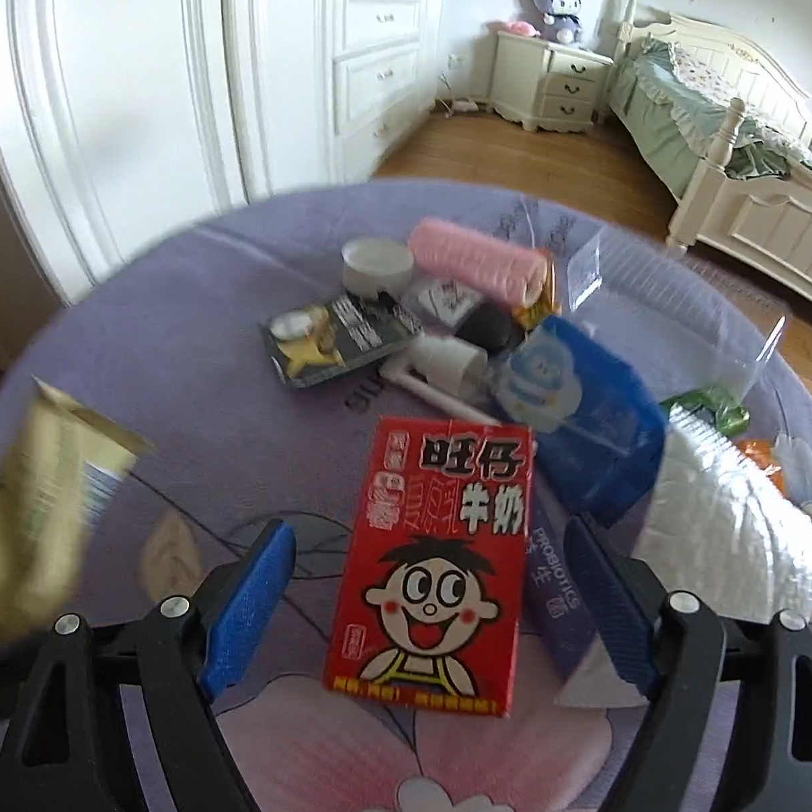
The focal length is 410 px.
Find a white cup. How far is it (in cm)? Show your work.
Pixel: (376, 266)
Endpoints: (342, 269), (416, 267)
Span in the image = √((416 − 342)² + (269 − 267)²) = 74 px
Physical span ≈ 3.6 cm
Depth = focal length × physical span / span in the image = 410 × 3.6 / 74 = 19.9 cm
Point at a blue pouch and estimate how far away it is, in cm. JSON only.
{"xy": [581, 404], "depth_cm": 14.4}
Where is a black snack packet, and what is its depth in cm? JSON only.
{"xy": [339, 343], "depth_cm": 17.0}
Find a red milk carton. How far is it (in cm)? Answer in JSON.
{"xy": [439, 558], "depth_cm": 10.3}
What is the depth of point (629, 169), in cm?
171.6
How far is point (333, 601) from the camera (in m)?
0.12
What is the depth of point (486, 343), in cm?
17.3
